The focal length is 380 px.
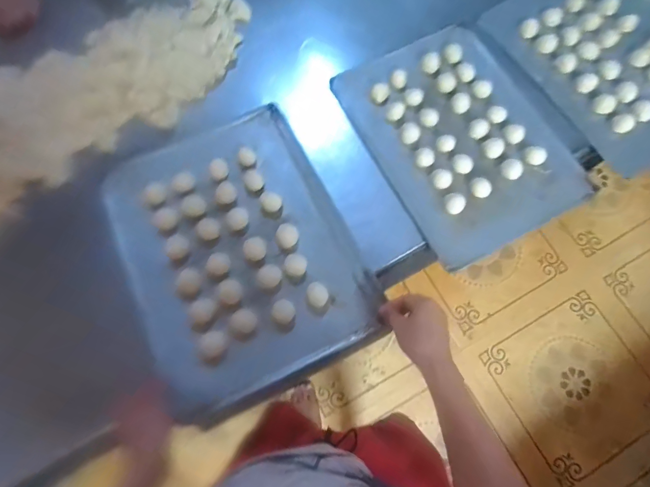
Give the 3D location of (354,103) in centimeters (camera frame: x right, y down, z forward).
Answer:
(5.7, -27.4, 75.2)

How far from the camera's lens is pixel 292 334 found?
22.86 inches

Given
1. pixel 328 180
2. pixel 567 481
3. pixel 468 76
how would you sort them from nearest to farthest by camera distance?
pixel 328 180 → pixel 468 76 → pixel 567 481

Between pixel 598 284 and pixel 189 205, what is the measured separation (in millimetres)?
1582

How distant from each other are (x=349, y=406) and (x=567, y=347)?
850mm

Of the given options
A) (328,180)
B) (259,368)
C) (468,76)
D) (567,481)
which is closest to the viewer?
(259,368)

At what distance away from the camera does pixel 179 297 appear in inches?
23.41

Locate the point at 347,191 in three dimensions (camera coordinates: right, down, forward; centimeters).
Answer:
(4.0, -9.4, 69.5)

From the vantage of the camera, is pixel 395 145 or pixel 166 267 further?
pixel 395 145

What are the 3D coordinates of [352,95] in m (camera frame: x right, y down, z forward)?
(0.054, -0.291, 0.756)

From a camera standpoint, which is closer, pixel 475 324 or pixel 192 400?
pixel 192 400

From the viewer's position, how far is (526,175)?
721 millimetres

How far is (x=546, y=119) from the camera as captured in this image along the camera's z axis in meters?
0.76

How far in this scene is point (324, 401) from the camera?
1394 mm

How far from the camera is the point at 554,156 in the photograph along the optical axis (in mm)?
734

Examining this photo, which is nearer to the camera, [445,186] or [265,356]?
[265,356]

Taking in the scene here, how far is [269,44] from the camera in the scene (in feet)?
2.66

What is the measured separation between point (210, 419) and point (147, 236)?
30.4 cm

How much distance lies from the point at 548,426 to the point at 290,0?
1599 millimetres

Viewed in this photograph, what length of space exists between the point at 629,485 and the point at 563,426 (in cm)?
24.0

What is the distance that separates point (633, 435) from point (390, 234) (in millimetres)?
1322

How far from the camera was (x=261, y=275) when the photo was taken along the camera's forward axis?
0.61m

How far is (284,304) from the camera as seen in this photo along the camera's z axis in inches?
23.38
